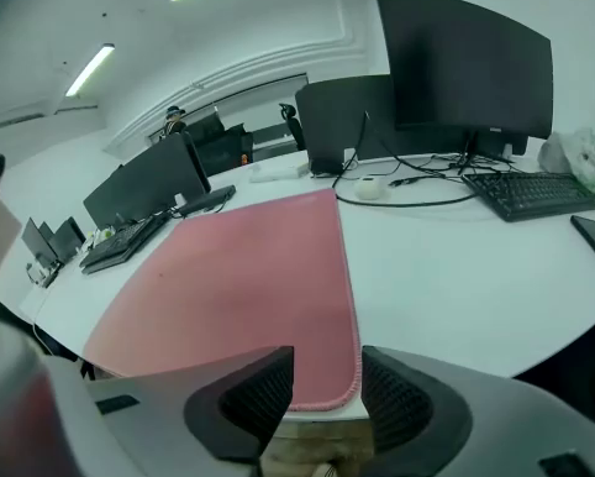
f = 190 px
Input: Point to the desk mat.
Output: (247,282)
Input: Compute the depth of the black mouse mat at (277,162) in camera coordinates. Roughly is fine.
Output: I'd need a view that shows the black mouse mat, and this one doesn't.
